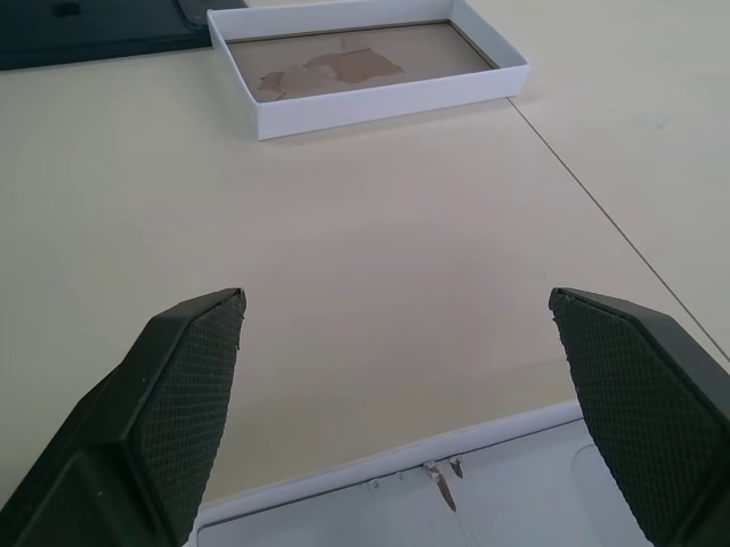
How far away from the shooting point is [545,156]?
251 mm

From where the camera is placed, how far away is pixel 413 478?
5.63 inches

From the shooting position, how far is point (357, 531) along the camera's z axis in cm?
13.2

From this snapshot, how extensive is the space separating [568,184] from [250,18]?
215 millimetres

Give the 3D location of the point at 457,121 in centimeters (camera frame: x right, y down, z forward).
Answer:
(5.7, -8.8, 26.1)

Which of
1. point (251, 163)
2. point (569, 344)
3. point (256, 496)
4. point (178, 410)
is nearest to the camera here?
point (178, 410)

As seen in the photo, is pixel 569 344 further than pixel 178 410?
Yes

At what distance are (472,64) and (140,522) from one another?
30.9 centimetres

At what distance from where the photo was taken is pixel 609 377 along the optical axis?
0.078 metres

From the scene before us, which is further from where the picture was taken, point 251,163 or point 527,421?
point 251,163

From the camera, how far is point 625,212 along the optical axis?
233 millimetres

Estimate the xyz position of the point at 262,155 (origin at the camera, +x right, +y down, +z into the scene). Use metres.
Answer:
(-0.049, -0.060, 0.228)

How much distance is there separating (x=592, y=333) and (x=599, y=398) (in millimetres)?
12

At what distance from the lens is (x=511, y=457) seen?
149 millimetres

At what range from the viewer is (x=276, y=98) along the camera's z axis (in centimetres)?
25.3

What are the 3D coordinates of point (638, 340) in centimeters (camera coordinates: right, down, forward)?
(4.5, 1.1, 7.1)

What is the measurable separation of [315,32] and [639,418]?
0.996 ft

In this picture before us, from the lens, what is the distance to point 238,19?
275 mm

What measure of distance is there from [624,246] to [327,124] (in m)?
0.164

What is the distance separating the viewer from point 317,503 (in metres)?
0.135

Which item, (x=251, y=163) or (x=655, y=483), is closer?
(x=655, y=483)

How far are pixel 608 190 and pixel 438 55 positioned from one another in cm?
14.2

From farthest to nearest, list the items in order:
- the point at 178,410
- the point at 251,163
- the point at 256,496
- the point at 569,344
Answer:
the point at 251,163 > the point at 256,496 > the point at 569,344 > the point at 178,410
